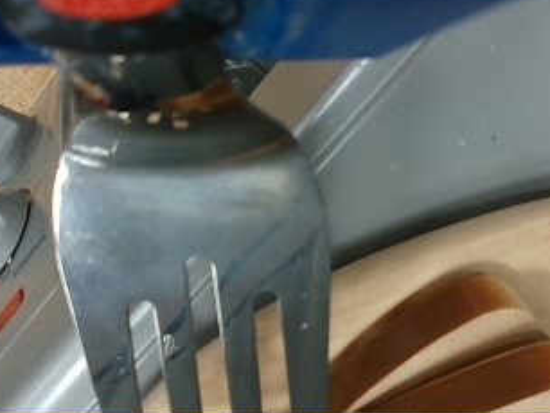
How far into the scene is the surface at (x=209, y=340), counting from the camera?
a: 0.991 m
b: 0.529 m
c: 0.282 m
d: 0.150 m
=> d
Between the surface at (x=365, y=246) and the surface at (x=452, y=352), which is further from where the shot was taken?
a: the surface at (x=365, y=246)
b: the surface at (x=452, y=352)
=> a
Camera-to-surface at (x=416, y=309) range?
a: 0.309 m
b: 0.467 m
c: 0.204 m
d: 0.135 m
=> d
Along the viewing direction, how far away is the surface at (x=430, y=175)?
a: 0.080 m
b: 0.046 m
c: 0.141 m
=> c
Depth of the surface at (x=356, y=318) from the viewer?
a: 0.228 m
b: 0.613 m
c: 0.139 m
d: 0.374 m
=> c
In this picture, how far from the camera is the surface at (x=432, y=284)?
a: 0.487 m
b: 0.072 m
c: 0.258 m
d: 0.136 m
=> d
